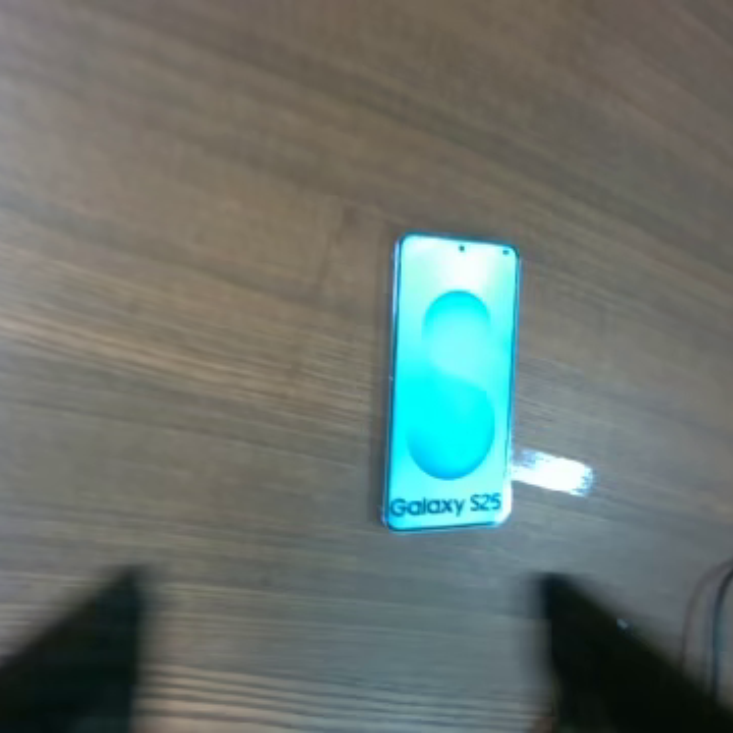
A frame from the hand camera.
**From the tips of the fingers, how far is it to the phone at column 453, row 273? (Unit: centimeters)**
25.6 cm

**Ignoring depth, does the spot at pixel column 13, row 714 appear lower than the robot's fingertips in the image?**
yes

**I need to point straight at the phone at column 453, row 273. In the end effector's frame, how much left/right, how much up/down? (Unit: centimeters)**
4.8 cm right; 3.1 cm down

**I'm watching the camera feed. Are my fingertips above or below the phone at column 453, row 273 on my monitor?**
below

